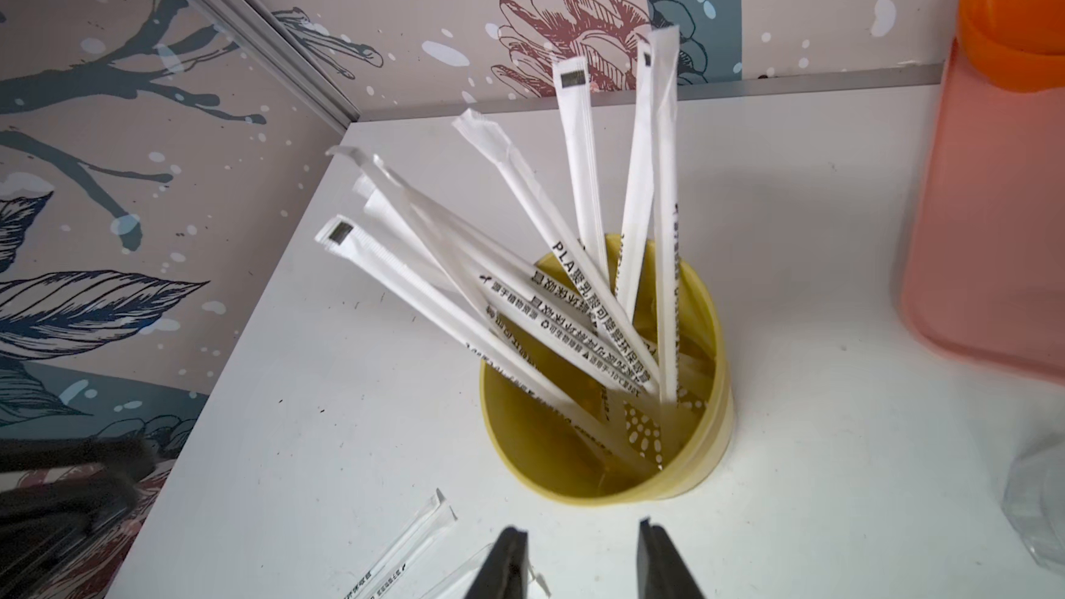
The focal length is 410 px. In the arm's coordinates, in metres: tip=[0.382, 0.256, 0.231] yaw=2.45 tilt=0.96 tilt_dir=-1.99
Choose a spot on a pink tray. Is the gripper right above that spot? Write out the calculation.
Pink tray: pixel (1034, 207)
Going straight down, the gripper lands at: (694, 531)
Gap right in the picture ≈ 0.241 m
Gap up in the picture ≈ 0.180 m
Picture right, in the arm's axes = (cos(yaw), sin(yaw)) = (cos(2.45), sin(2.45)) = (-0.770, 0.638)
Picture up, in the arm's axes = (-sin(yaw), cos(yaw)) = (-0.638, -0.770)
Move = gap right × picture right + gap up × picture up = 0.241 × (-0.770, 0.638) + 0.180 × (-0.638, -0.770) = (-0.300, 0.015) m
Goal = tip + move = (0.382, 0.256) + (-0.300, 0.015) = (0.082, 0.271) m
Length of the move = √((-0.300)² + 0.015²) = 0.300 m
Lined up (within 0.02 m)? 0.300 ≥ 0.02, so no
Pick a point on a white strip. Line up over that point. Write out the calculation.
White strip: pixel (639, 184)
Going straight down, the gripper lands at: (694, 531)
Gap right in the picture ≈ 0.013 m, after correcting for the viewing angle (in raw pixels, the point is left of the landing spot)
Gap up in the picture ≈ 0.122 m
Picture right, in the arm's axes = (cos(yaw), sin(yaw)) = (cos(2.45), sin(2.45)) = (-0.770, 0.638)
Picture up, in the arm's axes = (-sin(yaw), cos(yaw)) = (-0.638, -0.770)
Move = gap right × picture right + gap up × picture up = 0.013 × (-0.770, 0.638) + 0.122 × (-0.638, -0.770) = (-0.088, -0.086) m
Goal = tip + move = (0.382, 0.256) + (-0.088, -0.086) = (0.294, 0.170) m
Length of the move = √((-0.088)² + (-0.086)²) = 0.123 m
Lined up before moving (within 0.02 m)? 0.123 ≥ 0.02, so no
